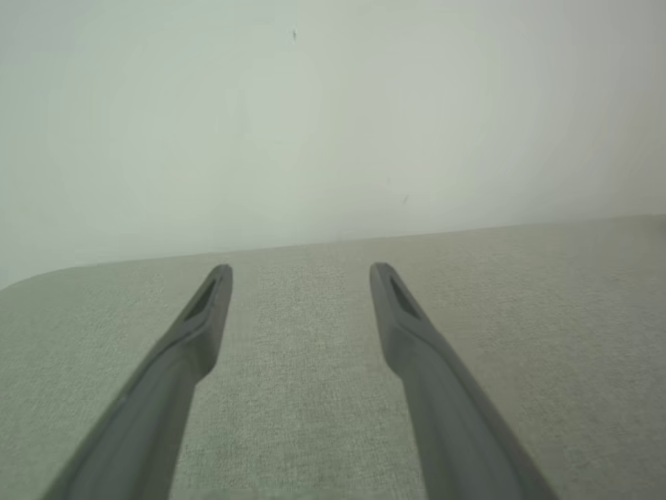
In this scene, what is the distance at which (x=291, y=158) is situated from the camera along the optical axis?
53.9 centimetres

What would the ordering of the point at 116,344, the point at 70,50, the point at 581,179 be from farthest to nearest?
the point at 581,179, the point at 70,50, the point at 116,344

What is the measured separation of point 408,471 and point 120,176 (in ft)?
1.763

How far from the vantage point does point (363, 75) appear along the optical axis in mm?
511

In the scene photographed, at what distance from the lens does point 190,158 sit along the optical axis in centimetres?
50.5

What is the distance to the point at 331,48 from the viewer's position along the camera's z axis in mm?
486

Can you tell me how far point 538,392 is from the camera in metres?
0.224

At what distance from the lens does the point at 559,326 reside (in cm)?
28.0

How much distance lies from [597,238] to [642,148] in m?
0.383

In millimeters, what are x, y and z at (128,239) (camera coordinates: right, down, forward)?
(-343, -18, 536)

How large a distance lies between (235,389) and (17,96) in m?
0.526

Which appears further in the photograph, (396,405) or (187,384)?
(396,405)

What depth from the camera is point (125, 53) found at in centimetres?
43.4

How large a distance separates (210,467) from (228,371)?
0.066 metres

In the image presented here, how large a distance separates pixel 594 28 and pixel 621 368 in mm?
559

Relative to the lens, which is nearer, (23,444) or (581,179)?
(23,444)

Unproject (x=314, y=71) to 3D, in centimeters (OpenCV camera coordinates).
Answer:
(-2.8, -25.4, 49.4)

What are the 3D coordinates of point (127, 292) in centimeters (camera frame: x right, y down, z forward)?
(-21.7, 4.4, 33.5)

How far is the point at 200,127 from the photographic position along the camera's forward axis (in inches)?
19.34

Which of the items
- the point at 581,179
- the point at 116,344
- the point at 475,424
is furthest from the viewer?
the point at 581,179

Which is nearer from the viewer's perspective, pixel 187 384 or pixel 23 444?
pixel 187 384

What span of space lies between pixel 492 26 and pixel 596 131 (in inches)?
10.89

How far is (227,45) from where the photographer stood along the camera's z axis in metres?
0.457
